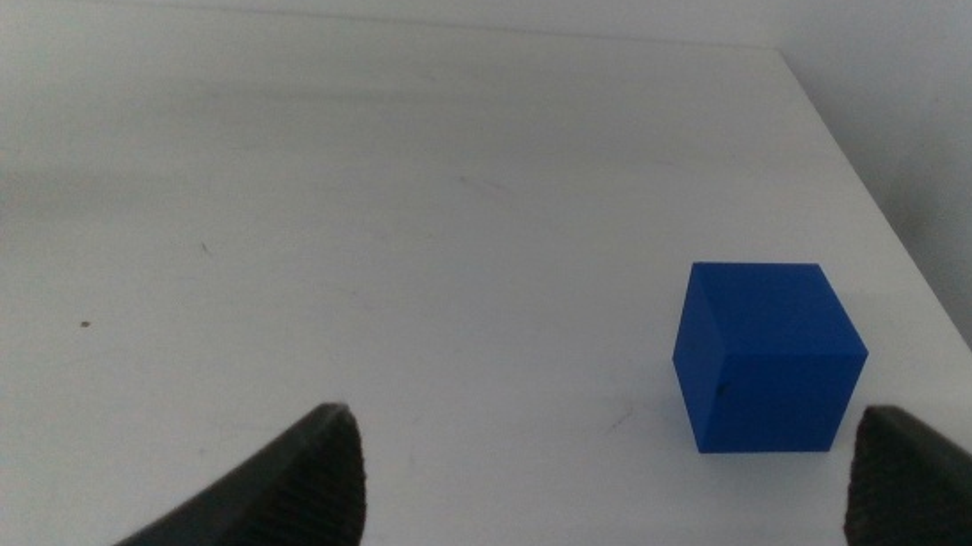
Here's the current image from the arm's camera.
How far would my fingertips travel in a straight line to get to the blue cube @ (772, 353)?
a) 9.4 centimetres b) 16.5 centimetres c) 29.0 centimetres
b
